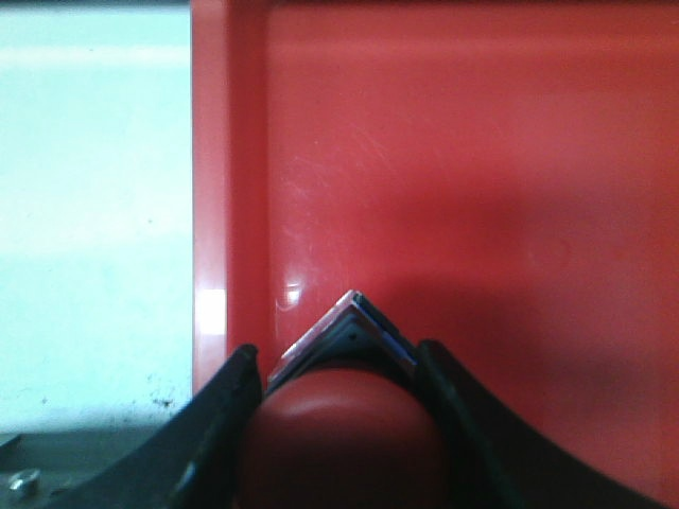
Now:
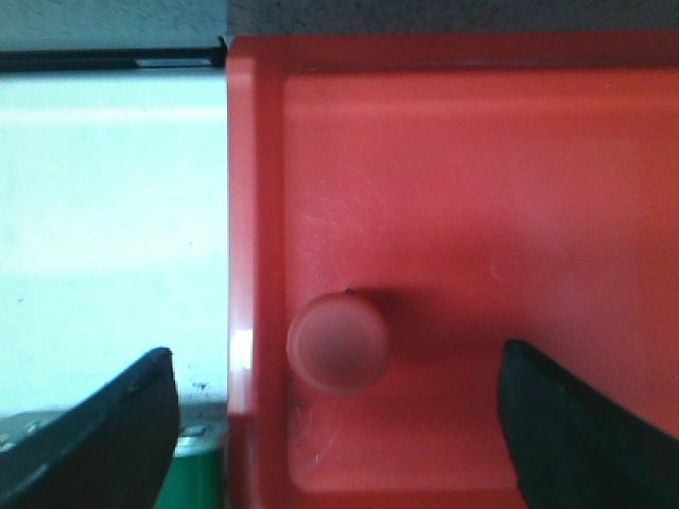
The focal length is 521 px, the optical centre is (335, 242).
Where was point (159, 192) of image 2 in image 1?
[107, 156]
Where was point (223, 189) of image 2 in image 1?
[189, 152]
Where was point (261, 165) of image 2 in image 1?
[235, 121]
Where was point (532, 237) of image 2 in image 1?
[580, 213]
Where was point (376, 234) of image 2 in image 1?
[384, 211]
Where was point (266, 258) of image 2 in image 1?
[244, 243]
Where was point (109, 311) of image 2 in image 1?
[47, 308]
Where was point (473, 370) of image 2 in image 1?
[505, 380]
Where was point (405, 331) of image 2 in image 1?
[421, 332]
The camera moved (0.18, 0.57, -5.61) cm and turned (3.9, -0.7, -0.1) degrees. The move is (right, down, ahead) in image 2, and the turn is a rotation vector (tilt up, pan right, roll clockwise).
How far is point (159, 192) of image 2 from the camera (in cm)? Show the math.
Same point in image 1: (107, 156)
Lens distortion: small
Corrected for the turn = (107, 156) rotated by (-3.9, 0.7, 0.1) degrees = (117, 192)
Shift in x = 117 - 159 = -42 px
Pixels from centre = 117 - 335 = -218 px
Depth = (focal length * move right - pixels from centre * move ahead) / shift = (521 * 0.18 - (-218) * (-5.61)) / (-42) = (93.78 - 1222.98) / (-42) = -1129.2 / (-42) = 26.9 cm
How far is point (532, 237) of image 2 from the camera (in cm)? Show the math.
Same point in image 1: (580, 213)
Lens distortion: small
Corrected for the turn = (580, 213) rotated by (-3.9, 0.7, 0.1) degrees = (587, 249)
Shift in x = 587 - 532 = 55 px
Pixels from centre = 587 - 335 = 252 px
Depth = (focal length * move right - pixels from centre * move ahead) / shift = (521 * 0.18 - 252 * (-5.61)) / 55 = (93.78 - (-1413.72)) / 55 = 1507.5 / 55 = 27.4 cm
